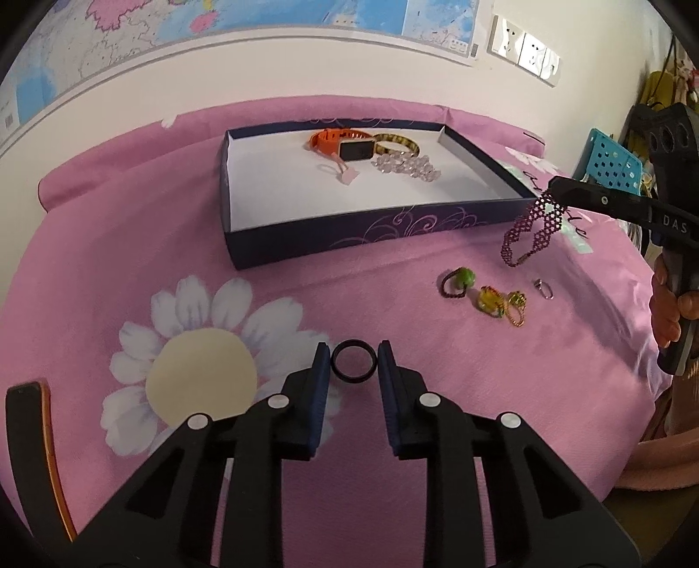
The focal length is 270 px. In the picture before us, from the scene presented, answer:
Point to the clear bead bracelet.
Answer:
(406, 166)

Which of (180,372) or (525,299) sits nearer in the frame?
(180,372)

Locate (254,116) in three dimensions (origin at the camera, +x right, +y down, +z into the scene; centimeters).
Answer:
(-12.9, -21.9, 29.1)

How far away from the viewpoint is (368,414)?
117 mm

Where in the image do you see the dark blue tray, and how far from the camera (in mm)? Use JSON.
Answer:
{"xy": [350, 237], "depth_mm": 178}

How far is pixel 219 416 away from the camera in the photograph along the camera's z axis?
4.13 inches

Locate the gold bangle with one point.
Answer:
[396,143]

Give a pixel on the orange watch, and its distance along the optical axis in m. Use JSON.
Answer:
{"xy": [345, 146], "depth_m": 0.247}

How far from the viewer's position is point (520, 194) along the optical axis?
0.248 m

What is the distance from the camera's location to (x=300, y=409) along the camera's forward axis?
7.7cm

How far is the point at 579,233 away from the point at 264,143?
415 millimetres

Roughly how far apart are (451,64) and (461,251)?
371 millimetres

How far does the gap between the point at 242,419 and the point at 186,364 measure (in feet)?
0.243

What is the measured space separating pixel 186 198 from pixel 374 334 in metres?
0.200

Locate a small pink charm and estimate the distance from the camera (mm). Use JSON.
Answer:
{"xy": [345, 173], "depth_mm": 233}

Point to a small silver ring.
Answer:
(543, 289)

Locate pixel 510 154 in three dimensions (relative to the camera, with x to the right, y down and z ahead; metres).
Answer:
(0.287, -0.230, 0.385)

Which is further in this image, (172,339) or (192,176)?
(192,176)

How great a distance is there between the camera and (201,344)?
0.416 feet

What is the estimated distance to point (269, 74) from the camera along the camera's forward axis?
26.9 cm

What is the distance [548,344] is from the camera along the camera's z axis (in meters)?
0.152

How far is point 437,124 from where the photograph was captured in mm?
323

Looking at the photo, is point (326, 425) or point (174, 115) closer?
point (326, 425)
